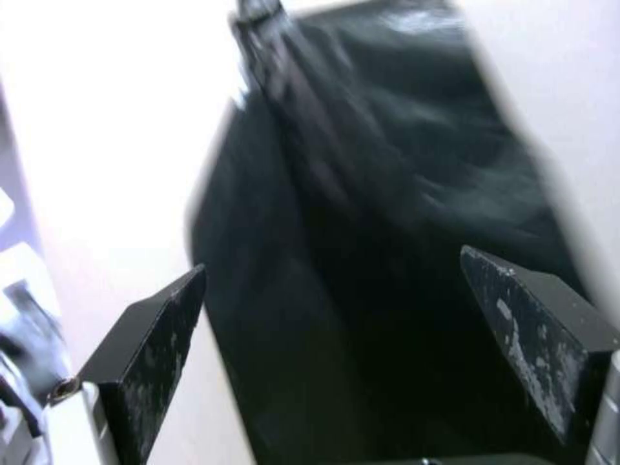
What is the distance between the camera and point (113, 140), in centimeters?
approximately 48.3 cm
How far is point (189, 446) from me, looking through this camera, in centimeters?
approximately 45.3 cm
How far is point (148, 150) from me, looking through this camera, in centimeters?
approximately 44.4 cm
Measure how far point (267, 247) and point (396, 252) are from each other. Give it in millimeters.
approximately 120 mm
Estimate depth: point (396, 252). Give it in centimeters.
approximately 25.1 cm
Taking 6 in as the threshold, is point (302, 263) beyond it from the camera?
yep
